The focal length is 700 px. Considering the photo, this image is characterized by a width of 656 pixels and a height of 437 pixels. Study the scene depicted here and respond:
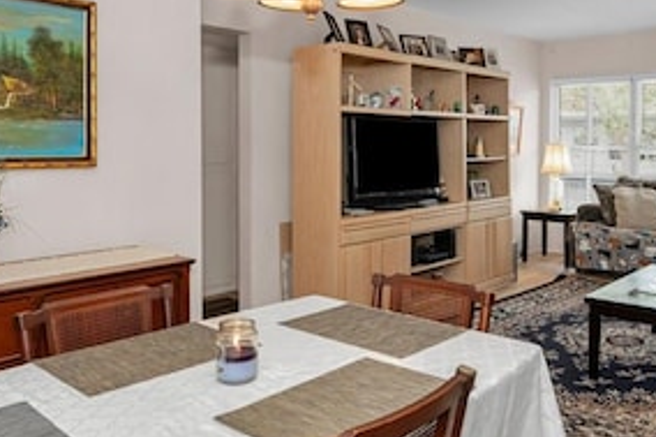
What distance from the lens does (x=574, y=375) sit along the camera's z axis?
383 cm

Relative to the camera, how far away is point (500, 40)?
297 inches

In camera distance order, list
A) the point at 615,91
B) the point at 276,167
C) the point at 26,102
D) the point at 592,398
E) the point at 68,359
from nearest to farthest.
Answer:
1. the point at 68,359
2. the point at 26,102
3. the point at 592,398
4. the point at 276,167
5. the point at 615,91

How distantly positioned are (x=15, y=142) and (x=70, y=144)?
0.23 metres

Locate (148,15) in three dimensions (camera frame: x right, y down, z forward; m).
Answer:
(-0.82, -0.93, 3.35)

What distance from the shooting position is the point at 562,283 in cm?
639

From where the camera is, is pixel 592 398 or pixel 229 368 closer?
pixel 229 368

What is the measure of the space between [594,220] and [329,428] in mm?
5962

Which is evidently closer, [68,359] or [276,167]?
[68,359]

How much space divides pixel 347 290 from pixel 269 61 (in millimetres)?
1635

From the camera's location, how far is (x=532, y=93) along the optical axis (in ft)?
26.6

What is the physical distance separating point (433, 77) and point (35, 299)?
13.9 ft

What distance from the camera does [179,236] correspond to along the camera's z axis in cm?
350

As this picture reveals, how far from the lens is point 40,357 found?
209 cm

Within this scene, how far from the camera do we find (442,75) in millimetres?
5971

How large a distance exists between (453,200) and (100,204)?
3.37 meters

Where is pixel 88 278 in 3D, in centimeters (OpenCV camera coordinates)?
(-90, 24, 267)

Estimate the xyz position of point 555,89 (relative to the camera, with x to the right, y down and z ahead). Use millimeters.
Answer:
(2685, -1499, 8200)

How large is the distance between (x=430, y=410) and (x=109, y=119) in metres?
2.45

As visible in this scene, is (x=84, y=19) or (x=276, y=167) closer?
(x=84, y=19)

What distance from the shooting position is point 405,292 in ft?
8.22

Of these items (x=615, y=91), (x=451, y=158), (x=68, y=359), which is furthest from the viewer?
(x=615, y=91)

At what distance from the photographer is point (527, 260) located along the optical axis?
790 centimetres
